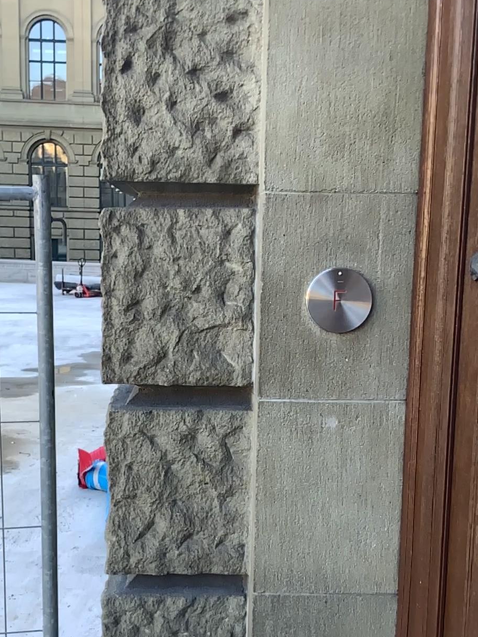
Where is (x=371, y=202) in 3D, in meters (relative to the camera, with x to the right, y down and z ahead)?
(0.32, -0.28, 2.04)

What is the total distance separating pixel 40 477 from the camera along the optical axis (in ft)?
7.39

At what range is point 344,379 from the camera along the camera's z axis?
6.79 ft

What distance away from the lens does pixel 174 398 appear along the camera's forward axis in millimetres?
2166

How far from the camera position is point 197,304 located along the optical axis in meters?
2.10

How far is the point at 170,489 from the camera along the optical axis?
215 cm

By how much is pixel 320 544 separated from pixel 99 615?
25.2 inches

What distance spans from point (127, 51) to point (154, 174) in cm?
30

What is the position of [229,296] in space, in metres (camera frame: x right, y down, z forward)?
(-0.02, -0.05, 2.10)

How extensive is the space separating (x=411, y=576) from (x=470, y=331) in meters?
0.67

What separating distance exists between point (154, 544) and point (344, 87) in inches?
48.7

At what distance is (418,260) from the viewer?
2.04 meters

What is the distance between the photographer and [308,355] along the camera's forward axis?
6.76 ft

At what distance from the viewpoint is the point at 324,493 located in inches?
82.5

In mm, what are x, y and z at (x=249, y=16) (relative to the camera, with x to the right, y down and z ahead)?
(24, -722, 2042)

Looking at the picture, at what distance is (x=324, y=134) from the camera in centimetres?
201
